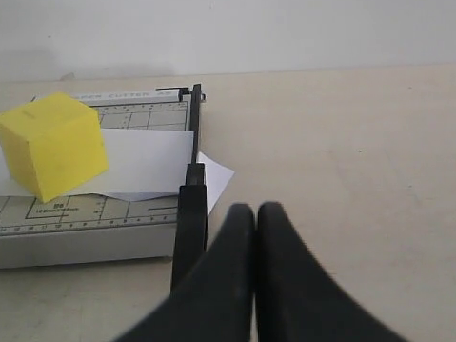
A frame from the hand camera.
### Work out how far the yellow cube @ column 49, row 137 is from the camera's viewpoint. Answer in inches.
14.9

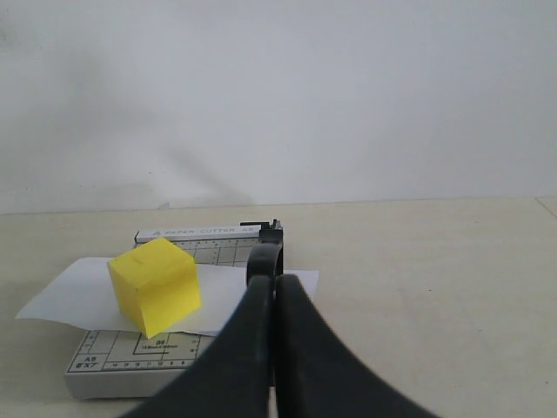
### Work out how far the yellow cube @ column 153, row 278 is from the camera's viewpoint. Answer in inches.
15.7

